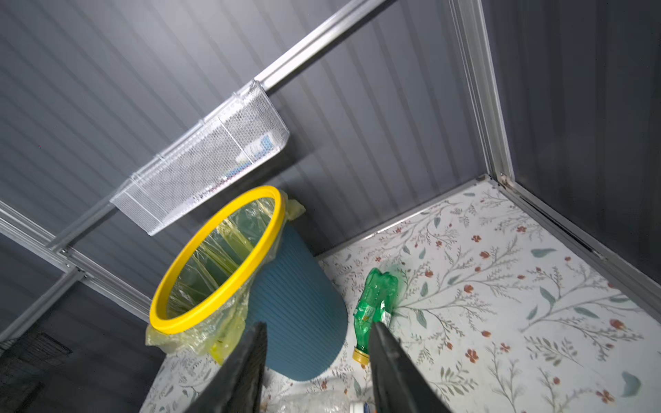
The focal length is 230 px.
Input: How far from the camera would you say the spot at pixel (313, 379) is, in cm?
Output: The distance from the camera to the spot at pixel (313, 379) is 46.0 centimeters.
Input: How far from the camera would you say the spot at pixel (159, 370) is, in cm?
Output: The distance from the camera to the spot at pixel (159, 370) is 75.8 centimeters.
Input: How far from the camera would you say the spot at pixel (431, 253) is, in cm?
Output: The distance from the camera to the spot at pixel (431, 253) is 50.7 centimeters.
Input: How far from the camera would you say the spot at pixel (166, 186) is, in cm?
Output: The distance from the camera to the spot at pixel (166, 186) is 49.0 centimeters.
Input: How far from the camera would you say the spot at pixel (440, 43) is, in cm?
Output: The distance from the camera to the spot at pixel (440, 43) is 45.4 centimeters.
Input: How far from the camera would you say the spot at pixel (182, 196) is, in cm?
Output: The distance from the camera to the spot at pixel (182, 196) is 49.9 centimeters.
